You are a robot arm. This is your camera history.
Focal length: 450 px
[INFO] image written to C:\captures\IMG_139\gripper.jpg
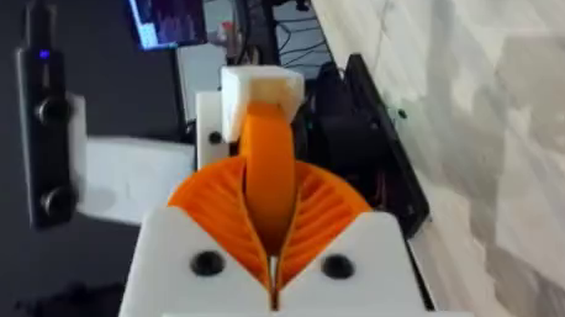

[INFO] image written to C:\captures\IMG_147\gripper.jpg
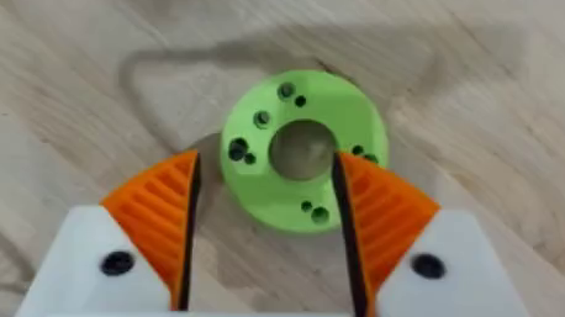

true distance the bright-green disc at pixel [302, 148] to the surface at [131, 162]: 9.8 centimetres
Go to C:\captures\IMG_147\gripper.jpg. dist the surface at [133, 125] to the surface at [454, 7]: 18.8 centimetres
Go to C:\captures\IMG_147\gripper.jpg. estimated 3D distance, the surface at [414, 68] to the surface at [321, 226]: 10.1 centimetres
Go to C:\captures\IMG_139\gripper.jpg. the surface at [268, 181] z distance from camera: 17.7 centimetres
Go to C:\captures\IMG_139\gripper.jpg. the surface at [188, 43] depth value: 235.4 centimetres
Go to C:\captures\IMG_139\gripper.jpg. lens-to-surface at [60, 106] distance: 29.3 centimetres
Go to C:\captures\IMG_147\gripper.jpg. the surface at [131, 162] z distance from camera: 25.6 centimetres
